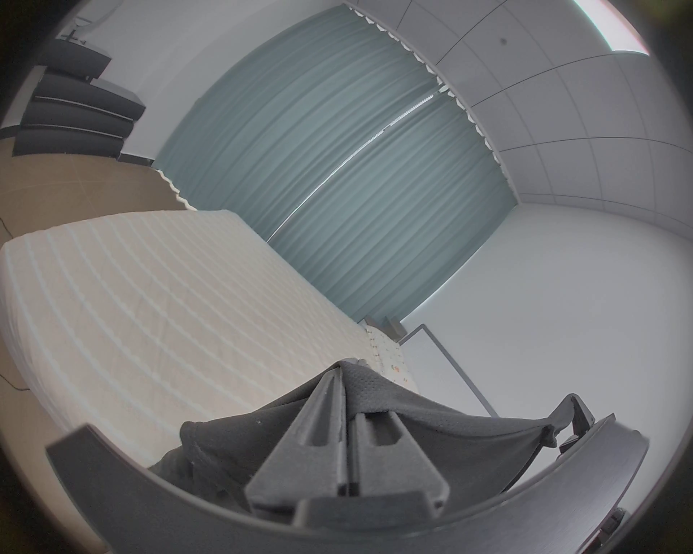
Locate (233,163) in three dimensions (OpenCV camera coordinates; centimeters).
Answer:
(-105.7, -106.1, 142.9)

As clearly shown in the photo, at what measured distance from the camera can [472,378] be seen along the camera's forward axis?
1082 mm

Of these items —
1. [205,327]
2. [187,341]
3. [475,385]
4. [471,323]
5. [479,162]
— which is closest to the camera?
[187,341]

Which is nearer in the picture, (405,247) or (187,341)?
(187,341)

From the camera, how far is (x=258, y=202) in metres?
1.580

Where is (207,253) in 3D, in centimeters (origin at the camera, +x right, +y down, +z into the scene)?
(-61.2, -10.4, 70.8)

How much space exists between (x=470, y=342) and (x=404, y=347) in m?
0.658

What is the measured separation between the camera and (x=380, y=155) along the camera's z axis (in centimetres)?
155.2

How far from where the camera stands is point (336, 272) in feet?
6.167

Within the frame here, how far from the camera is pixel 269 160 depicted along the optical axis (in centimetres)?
146.9

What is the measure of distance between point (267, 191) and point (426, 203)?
154.2 centimetres

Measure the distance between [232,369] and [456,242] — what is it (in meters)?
2.251

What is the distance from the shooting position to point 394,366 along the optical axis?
1.268m

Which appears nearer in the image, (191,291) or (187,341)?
(187,341)

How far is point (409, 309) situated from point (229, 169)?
2428 mm

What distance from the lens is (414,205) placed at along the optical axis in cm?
173.7

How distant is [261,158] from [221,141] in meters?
0.473

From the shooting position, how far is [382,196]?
5.510 ft

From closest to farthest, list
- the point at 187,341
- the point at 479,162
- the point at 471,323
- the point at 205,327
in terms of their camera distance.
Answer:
1. the point at 187,341
2. the point at 205,327
3. the point at 471,323
4. the point at 479,162

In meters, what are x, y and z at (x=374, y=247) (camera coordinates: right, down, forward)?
(0.283, -0.295, 1.837)

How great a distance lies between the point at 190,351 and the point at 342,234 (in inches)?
61.26

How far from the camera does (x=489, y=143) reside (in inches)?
60.77

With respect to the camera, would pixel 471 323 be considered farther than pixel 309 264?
No
